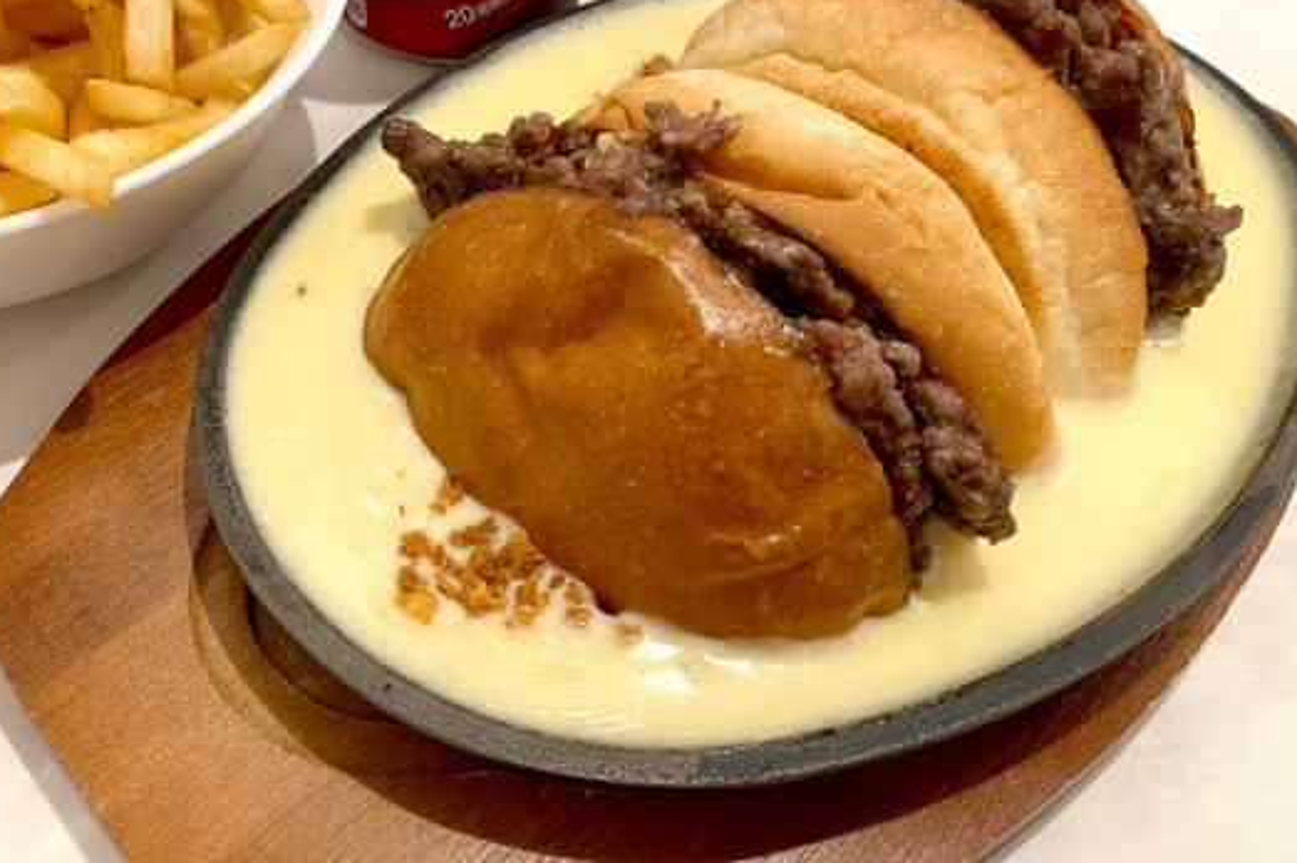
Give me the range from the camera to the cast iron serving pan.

0.361m

